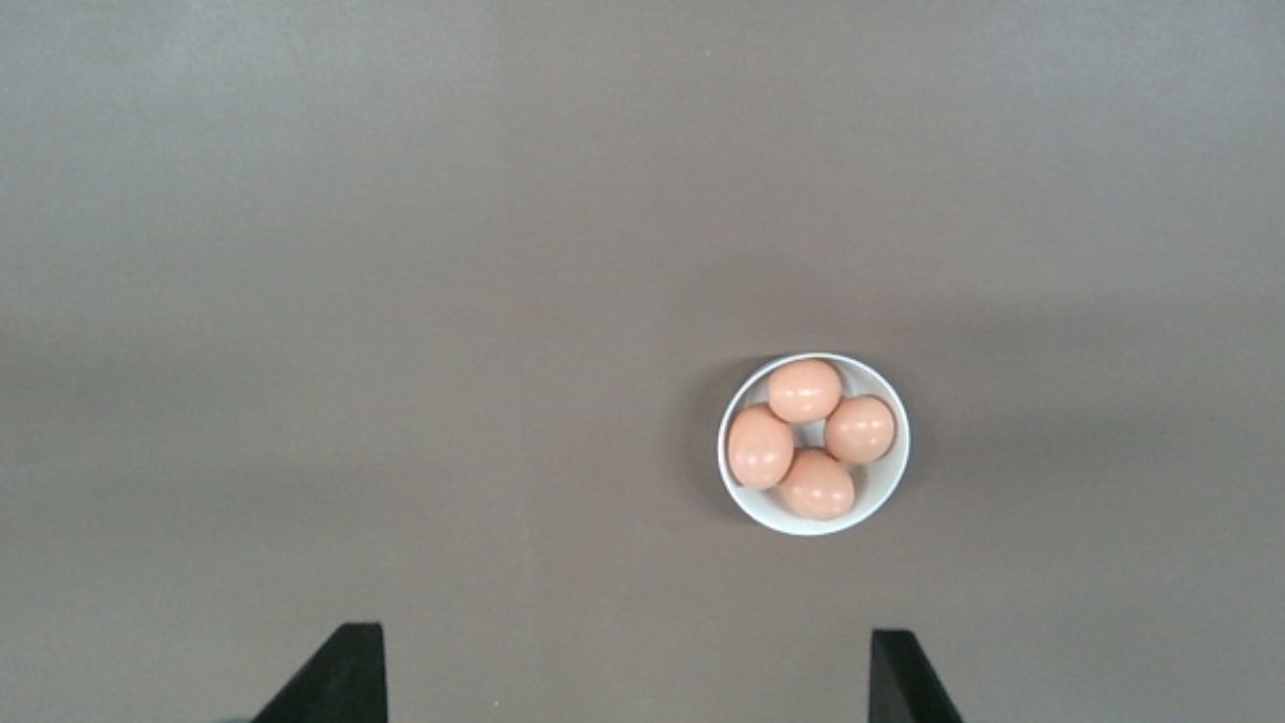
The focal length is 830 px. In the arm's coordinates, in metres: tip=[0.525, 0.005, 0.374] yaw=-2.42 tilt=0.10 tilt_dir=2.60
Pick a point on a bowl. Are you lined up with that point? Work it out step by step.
Bowl: at (881, 497)
Where the gripper would land: (647, 314)
Offset right in the image ≈ 0.144 m
Offset up in the image ≈ -0.112 m
Image right, in the arm's axes = (cos(yaw), sin(yaw)) = (cos(-2.42), sin(-2.42)) = (-0.751, -0.661)
Image up, in the arm's axes = (-sin(yaw), cos(yaw)) = (0.661, -0.751)
Move = offset right × image right + offset up × image up = 0.144 × (-0.751, -0.661) + (-0.112) × (0.661, -0.751) = (-0.182, -0.011) m
Target = tip + move = (0.525, 0.005) + (-0.182, -0.011) = (0.343, -0.006) m
Distance to move = √((-0.182)² + (-0.011)²) = 0.182 m
Lined up (within 0.02 m)? 0.182 ≥ 0.02, so no
